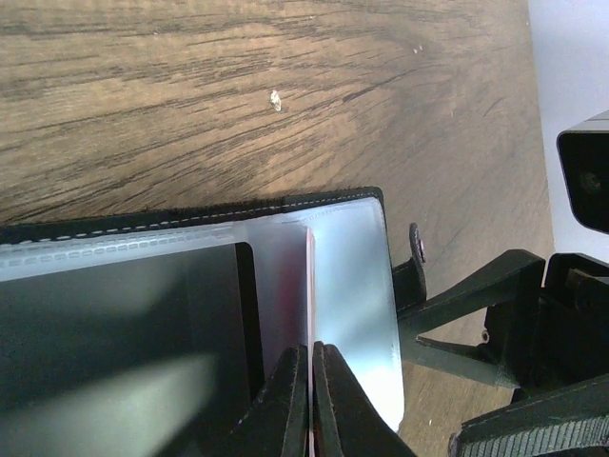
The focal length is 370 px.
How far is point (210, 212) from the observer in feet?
0.337

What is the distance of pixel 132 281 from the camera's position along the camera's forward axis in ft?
0.286

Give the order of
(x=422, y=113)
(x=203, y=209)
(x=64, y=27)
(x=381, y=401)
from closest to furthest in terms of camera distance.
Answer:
(x=64, y=27) < (x=203, y=209) < (x=381, y=401) < (x=422, y=113)

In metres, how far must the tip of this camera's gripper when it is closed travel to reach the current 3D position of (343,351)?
0.038

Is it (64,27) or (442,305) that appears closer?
(64,27)

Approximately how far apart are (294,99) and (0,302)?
0.329 feet

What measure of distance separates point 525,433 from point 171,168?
11.5cm

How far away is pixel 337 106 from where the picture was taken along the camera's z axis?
14.9 centimetres

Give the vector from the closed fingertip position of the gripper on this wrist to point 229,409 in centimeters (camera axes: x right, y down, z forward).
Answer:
(-2.3, 1.5, 0.9)

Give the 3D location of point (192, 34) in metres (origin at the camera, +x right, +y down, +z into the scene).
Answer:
(-0.032, -0.054, 0.101)

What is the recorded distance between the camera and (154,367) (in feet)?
0.295

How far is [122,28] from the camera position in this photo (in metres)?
0.087

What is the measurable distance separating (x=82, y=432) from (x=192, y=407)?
25 mm

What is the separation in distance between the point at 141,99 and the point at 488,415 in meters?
0.125

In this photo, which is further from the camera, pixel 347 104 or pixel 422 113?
pixel 422 113

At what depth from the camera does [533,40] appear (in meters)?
0.450

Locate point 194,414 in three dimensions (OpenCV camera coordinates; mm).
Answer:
(-30, 48, 97)

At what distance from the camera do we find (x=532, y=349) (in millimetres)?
174

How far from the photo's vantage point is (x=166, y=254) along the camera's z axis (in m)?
0.093

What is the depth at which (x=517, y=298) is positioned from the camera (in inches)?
6.50

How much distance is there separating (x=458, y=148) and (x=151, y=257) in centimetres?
22.0

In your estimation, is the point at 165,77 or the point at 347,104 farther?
the point at 347,104

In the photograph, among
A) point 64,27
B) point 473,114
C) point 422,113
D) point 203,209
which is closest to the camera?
point 64,27

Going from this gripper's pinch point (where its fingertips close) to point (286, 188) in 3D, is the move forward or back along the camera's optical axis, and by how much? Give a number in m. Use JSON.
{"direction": "forward", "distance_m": 0.031}

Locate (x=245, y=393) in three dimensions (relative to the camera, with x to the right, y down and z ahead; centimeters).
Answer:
(-1.8, 4.7, 10.7)

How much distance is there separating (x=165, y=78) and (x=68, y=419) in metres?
0.082

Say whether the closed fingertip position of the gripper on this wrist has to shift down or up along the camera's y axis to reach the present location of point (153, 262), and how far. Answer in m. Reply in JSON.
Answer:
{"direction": "up", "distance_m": 0.027}
